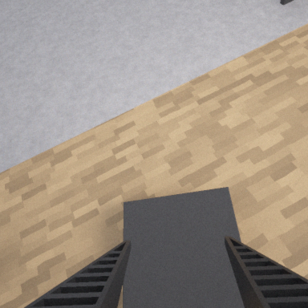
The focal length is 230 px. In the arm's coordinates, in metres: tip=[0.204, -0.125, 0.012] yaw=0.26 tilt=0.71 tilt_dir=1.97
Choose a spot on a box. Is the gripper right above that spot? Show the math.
Box: pixel (180, 251)
Where the gripper would land if lowered vertically: (189, 255)
Gap right in the image ≈ -0.009 m
Gap up in the image ≈ 0.005 m
Image right, in the arm's axes = (cos(yaw), sin(yaw)) = (cos(0.26), sin(0.26)) = (0.966, 0.257)
Image up, in the arm's axes = (-sin(yaw), cos(yaw)) = (-0.257, 0.966)
Move = gap right × image right + gap up × image up = -0.009 × (0.966, 0.257) + 0.005 × (-0.257, 0.966) = (-0.010, 0.003) m
Target = tip + move = (0.204, -0.125) + (-0.010, 0.003) = (0.194, -0.122) m
Distance to move = √((-0.010)² + 0.003²) = 0.010 m
Lined up (within 0.02 m)? 0.010 < 0.02, so yes
